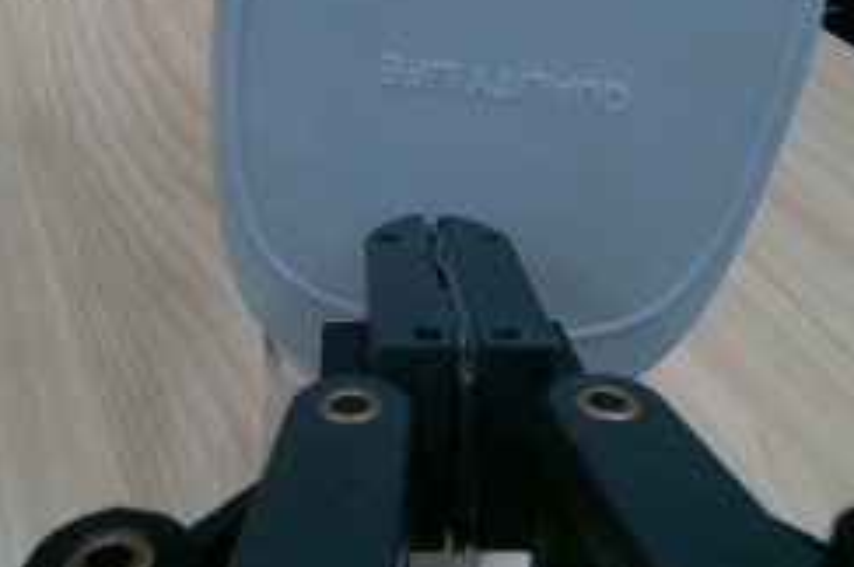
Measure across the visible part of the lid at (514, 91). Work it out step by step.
True span ≈ 7.3 cm
Opposite edges: (215, 91), (796, 91)
Span in the image = 796 − 215 = 581 px
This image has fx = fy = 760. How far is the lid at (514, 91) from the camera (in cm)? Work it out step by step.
Distance from the camera = focal length × true span / span in the image = 760 × 7.3 / 581 = 9.5 cm
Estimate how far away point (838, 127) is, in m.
0.363
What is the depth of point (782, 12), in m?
0.091
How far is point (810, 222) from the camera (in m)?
0.310
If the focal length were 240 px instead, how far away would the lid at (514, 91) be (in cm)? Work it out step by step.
Distance from the camera = focal length × true span / span in the image = 240 × 7.3 / 581 = 3.0 cm
